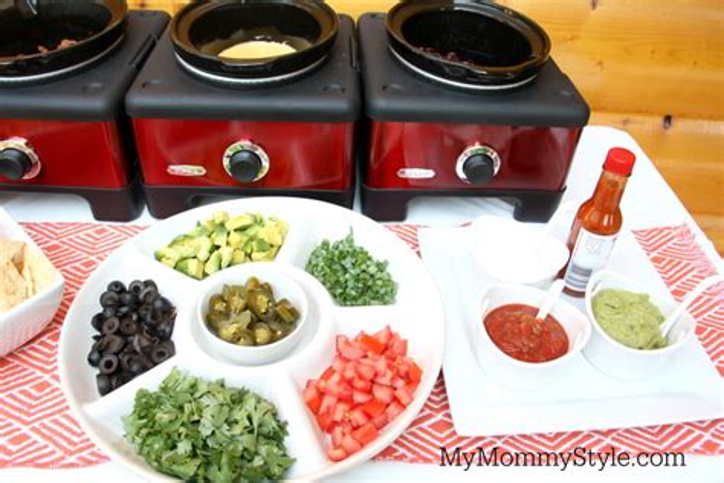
Looking at the picture, what's the actual width of the white bowl of red salsa near (x=526, y=337)? (in mm) -> 97
Looking at the picture, what's the actual width of the hot sauce bottle near (x=597, y=222)? (in mm) -> 43
Looking at the picture, what's the actual width of the white bowl of guacamole near (x=630, y=327)? (in mm) -> 99
Looking at the picture, what's the actual width of the white bowl of jalapenos near (x=252, y=314)? (in mm) -> 97
